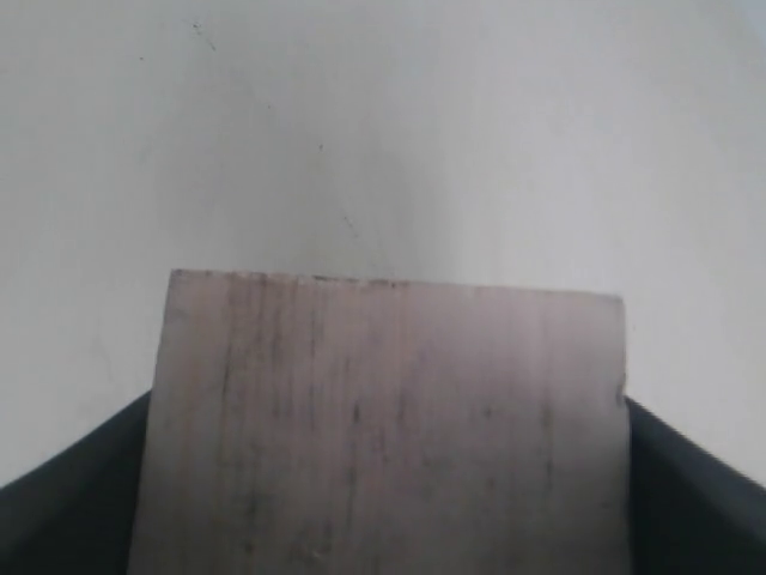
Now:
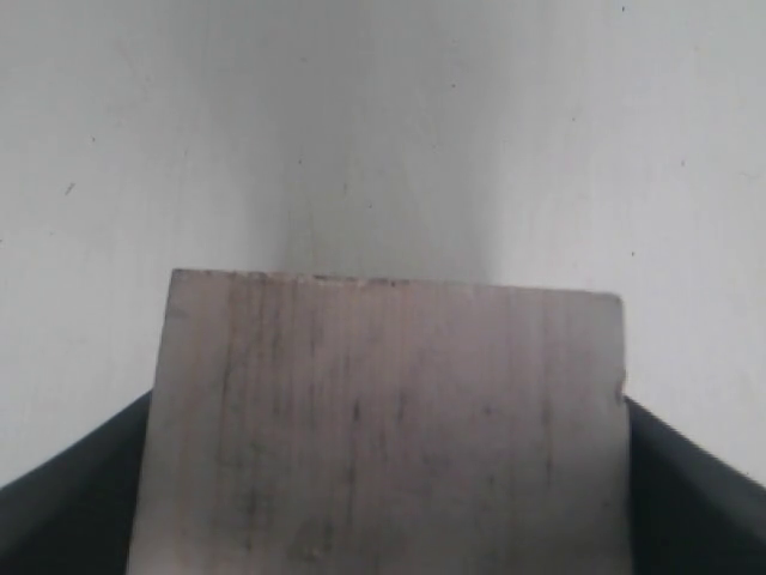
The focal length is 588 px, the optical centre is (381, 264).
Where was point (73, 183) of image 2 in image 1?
hidden
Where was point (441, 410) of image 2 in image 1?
moved
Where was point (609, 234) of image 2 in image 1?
hidden
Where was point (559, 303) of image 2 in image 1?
moved
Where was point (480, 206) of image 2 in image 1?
hidden
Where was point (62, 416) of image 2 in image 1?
out of view
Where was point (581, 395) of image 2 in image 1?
moved
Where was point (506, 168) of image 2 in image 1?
hidden
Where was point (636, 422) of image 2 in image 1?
on the gripper
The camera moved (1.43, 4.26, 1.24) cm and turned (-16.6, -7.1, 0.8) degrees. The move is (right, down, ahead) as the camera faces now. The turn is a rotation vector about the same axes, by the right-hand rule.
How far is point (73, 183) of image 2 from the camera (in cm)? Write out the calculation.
Match in image 1: hidden, so can't triangulate
Estimated depth ≈ 17.8 cm
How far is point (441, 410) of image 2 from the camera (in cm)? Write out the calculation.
Match in image 1: it moved, so can't triangulate
Estimated depth ≈ 10.1 cm
